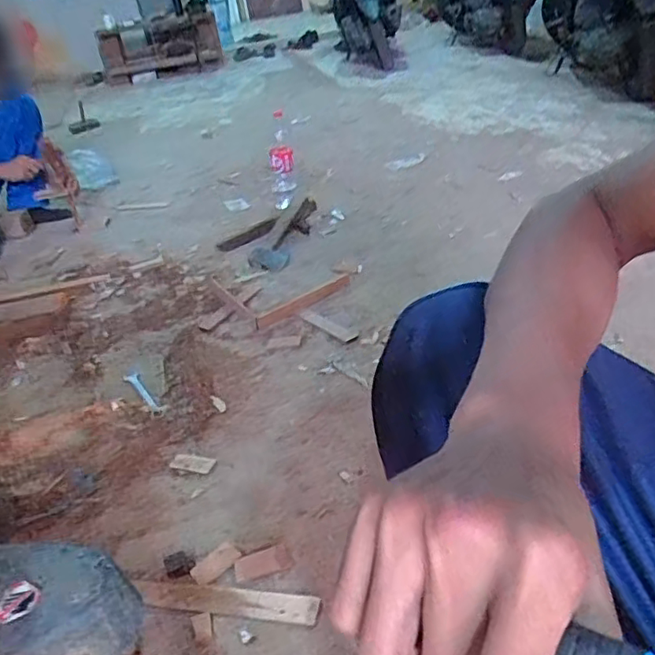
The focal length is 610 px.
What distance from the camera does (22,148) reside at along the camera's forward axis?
1.820m

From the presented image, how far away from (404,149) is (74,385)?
1.737 m

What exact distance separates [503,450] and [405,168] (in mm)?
2249

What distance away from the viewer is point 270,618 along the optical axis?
0.800m

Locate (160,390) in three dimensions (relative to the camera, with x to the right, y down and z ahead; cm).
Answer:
(-35.4, 13.5, 129.5)

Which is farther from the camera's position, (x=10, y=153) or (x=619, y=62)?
(x=619, y=62)

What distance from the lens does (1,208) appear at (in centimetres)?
197.9

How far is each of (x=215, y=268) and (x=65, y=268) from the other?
17.79 inches

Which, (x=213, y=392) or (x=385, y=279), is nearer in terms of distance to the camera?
(x=213, y=392)

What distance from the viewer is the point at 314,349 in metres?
1.349

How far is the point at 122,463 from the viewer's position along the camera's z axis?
3.617 ft

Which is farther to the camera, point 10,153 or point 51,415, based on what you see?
point 10,153

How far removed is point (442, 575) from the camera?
187mm

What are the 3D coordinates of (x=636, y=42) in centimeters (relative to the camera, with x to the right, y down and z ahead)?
(120.7, -111.2, 238.2)

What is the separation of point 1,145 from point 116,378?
2.887ft

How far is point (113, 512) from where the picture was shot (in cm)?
100.7

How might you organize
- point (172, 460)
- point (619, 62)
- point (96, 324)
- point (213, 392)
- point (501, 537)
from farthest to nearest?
point (619, 62)
point (96, 324)
point (213, 392)
point (172, 460)
point (501, 537)

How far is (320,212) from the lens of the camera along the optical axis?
2003mm

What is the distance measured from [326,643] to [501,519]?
0.668 meters

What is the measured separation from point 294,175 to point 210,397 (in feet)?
3.766

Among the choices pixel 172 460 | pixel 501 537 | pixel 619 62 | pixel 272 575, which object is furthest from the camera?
pixel 619 62

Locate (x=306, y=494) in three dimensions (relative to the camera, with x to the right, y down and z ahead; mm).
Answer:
(-34, 273, 1001)

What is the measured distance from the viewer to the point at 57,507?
1.022m
